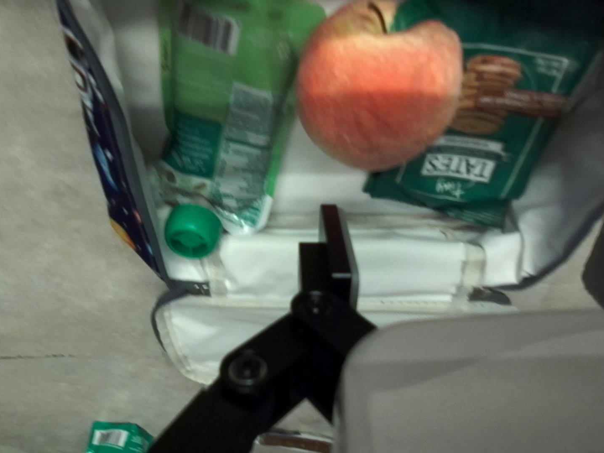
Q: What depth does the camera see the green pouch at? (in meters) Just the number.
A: 0.233
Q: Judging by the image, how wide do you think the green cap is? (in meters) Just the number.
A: 0.032
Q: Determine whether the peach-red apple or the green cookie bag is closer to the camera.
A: peach-red apple
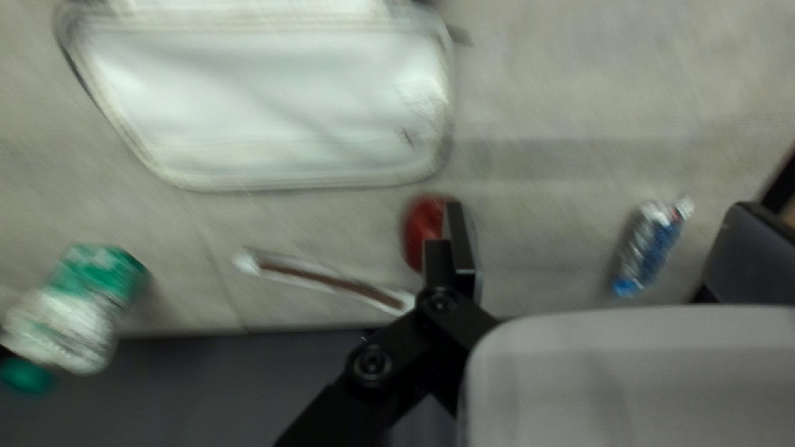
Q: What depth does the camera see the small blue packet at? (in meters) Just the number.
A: 0.481
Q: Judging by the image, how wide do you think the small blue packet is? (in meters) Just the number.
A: 0.047
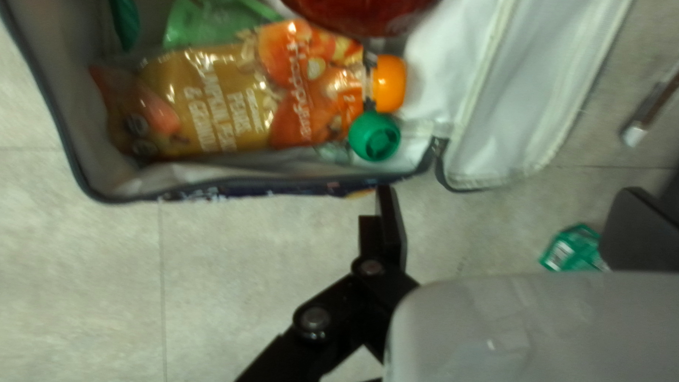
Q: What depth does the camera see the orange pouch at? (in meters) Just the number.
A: 0.200
